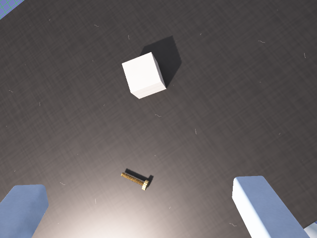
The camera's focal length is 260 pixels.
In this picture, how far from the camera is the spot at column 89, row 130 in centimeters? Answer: 41
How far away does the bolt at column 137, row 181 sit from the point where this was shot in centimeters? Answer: 38
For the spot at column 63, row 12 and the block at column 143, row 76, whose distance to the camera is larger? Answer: spot at column 63, row 12
